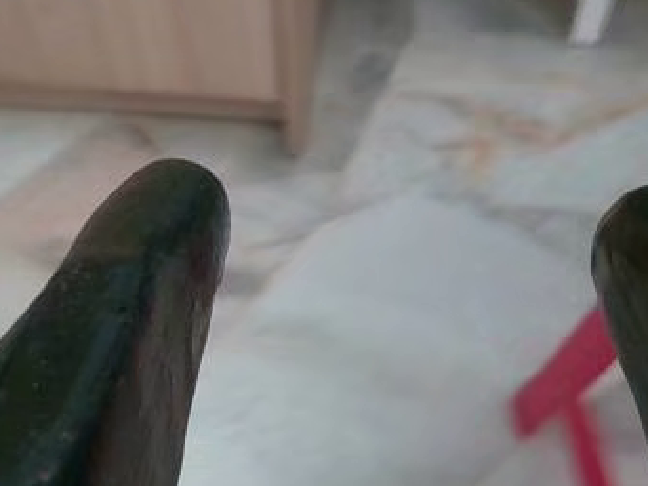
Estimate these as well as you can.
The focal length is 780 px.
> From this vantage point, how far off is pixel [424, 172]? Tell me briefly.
The depth of pixel [424, 172] is 92.5 centimeters.
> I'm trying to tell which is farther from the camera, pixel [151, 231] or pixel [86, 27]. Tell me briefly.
From the camera's viewpoint, the farther of pixel [151, 231] and pixel [86, 27] is pixel [86, 27].
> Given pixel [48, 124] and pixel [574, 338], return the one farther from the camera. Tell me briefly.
Comparing pixel [48, 124] with pixel [574, 338], the object at greater depth is pixel [48, 124].
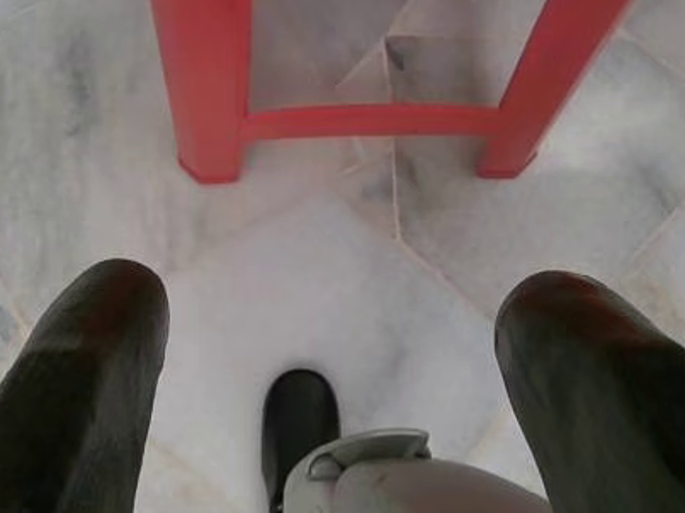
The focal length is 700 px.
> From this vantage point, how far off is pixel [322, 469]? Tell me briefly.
The depth of pixel [322, 469] is 31.2 centimeters.
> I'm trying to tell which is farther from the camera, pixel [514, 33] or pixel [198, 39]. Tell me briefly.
From the camera's viewpoint, the farther of pixel [514, 33] and pixel [198, 39] is pixel [514, 33].
